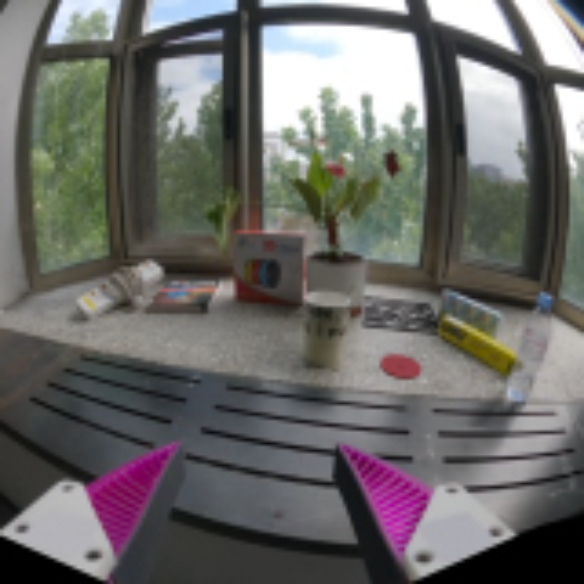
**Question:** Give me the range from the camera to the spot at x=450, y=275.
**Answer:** 1.095m

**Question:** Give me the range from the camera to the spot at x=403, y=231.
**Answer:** 1.190m

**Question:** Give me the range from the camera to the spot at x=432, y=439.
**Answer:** 0.426m

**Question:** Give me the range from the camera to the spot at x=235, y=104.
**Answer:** 1.012m

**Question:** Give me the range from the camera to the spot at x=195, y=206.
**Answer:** 1.246m

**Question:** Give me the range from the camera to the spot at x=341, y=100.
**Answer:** 1.051m

